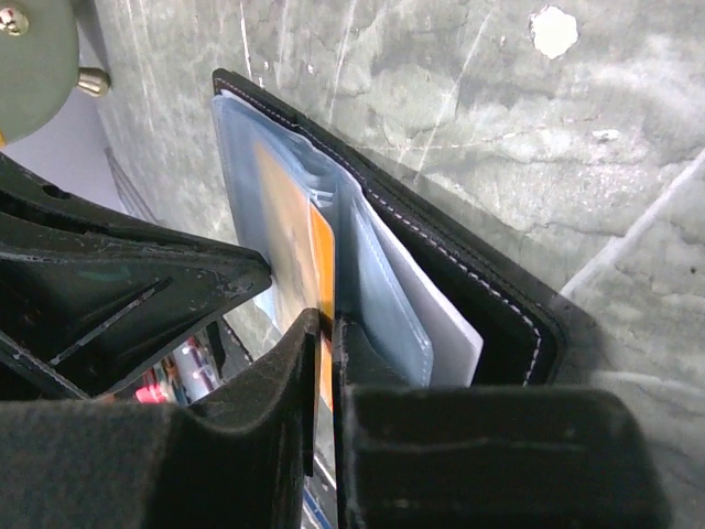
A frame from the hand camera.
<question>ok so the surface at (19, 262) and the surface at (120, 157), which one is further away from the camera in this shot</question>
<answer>The surface at (120, 157)</answer>
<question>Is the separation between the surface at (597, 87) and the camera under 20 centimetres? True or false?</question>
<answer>True</answer>
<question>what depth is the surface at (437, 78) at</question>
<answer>About 9.3 centimetres</answer>
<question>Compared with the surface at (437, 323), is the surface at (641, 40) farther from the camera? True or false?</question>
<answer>False</answer>
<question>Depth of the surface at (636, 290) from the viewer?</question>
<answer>About 7.4 centimetres</answer>
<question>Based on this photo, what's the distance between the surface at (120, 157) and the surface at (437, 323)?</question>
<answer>About 54.5 centimetres</answer>
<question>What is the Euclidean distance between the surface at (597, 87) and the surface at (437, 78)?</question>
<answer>About 3.3 centimetres</answer>
